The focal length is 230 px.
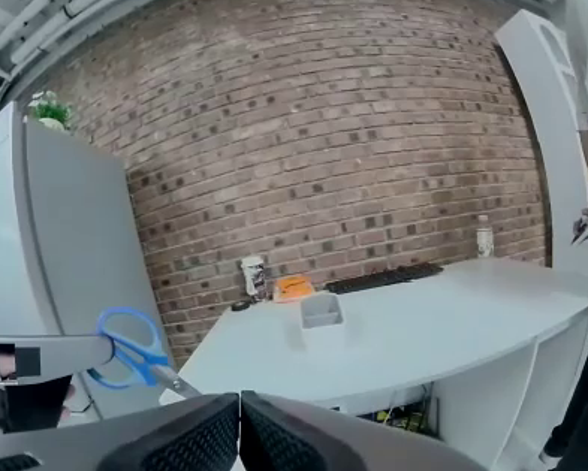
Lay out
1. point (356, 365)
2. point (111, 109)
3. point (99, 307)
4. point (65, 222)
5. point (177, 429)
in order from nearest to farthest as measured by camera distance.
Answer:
1. point (177, 429)
2. point (356, 365)
3. point (65, 222)
4. point (99, 307)
5. point (111, 109)

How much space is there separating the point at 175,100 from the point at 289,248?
832mm

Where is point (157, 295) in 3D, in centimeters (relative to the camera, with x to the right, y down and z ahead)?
(-61.3, 25.9, 87.5)

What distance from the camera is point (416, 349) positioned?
0.387m

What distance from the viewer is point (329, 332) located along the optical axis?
0.419m

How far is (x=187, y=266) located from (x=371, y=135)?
0.946 metres

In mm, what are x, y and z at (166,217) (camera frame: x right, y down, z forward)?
(-538, -94, 880)

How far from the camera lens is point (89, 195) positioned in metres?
0.552

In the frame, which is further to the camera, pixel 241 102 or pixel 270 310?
pixel 241 102

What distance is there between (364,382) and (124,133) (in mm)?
1281

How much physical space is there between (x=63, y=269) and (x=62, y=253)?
46mm

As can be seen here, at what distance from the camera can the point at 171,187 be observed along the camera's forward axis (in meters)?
0.881

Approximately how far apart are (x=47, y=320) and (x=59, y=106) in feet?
2.332

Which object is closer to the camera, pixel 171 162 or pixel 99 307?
pixel 99 307

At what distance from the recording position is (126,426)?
0.044m

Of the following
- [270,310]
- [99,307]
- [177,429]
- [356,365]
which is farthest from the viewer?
[270,310]

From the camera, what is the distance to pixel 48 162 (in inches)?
15.58

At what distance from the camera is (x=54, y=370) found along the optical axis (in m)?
0.077

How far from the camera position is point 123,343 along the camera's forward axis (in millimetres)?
134

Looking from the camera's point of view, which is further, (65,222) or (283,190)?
(283,190)

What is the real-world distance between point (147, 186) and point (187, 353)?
80.8 cm

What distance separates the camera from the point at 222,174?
89.7 centimetres

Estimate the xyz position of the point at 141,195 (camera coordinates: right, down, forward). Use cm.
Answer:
(-66.4, -20.8, 87.1)
